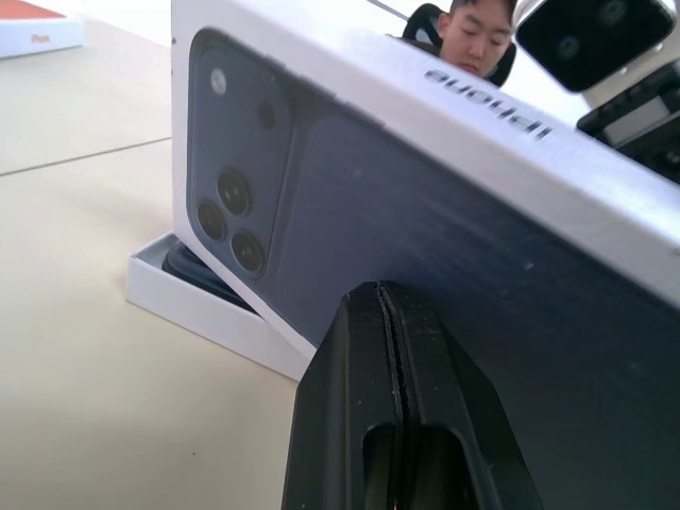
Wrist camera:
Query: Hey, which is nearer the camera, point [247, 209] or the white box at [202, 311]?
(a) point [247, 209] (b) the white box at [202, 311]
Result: a
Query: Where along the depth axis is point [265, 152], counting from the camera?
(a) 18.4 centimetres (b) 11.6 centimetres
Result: b
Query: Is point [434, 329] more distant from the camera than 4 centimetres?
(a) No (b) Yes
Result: b
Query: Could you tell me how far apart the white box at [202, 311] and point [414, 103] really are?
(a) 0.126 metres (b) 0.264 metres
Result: a
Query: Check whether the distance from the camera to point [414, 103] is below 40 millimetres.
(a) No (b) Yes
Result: a
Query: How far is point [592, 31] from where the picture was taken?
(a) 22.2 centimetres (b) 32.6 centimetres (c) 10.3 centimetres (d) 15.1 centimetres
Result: d
